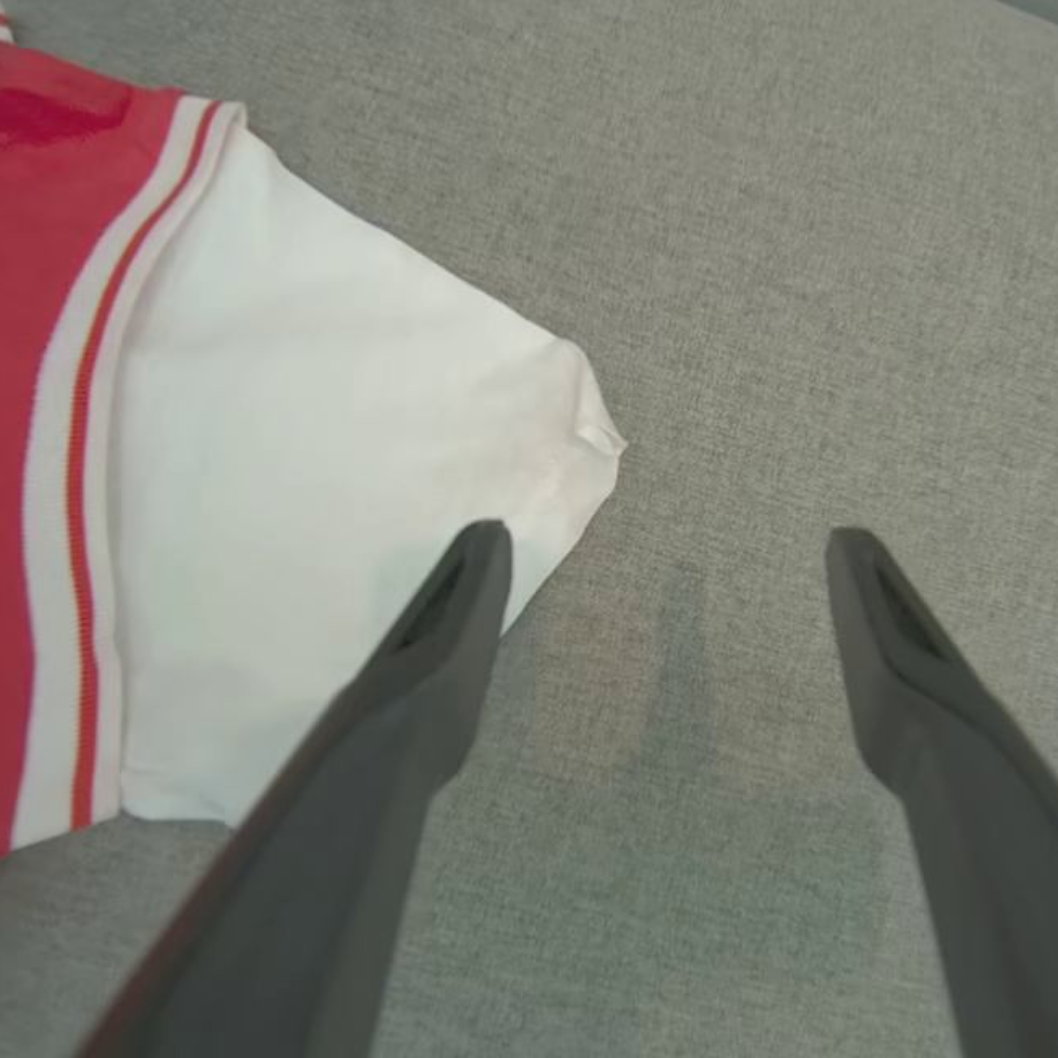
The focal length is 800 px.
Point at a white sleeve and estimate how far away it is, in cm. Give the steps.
Position in the image: (355, 413)
Opposite edges: (122, 770), (447, 274)
Size in pixels = √((447 - 122)² + (770 - 274)²) = 593 px
Actual size ≈ 13.1 cm
Depth = focal length × actual size / size in pixels = 800 × 13.1 / 593 = 17.7 cm
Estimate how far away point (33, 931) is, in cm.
16.4
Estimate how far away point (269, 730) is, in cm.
17.4
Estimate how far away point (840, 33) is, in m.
0.23
